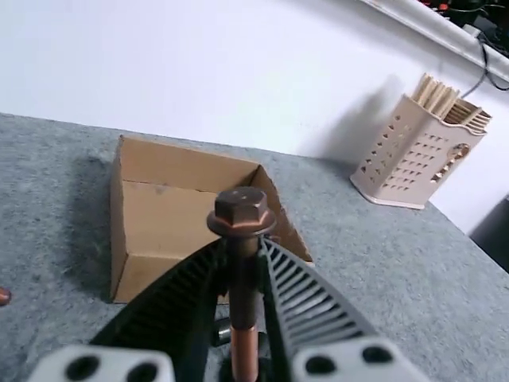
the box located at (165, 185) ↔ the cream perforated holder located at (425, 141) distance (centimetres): 37
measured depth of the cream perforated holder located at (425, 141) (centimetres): 52
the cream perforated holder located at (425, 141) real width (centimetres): 19
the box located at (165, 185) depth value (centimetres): 39
